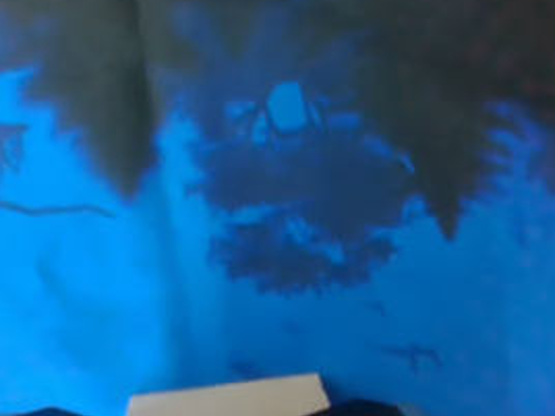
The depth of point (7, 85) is 28cm.
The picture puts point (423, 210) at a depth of 29cm.
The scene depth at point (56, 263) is 29cm.
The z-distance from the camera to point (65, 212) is 28cm.
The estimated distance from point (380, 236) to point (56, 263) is 10cm.
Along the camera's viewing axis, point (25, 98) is 28cm out.
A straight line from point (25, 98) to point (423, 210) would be 13cm long.
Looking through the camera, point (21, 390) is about 29cm away.
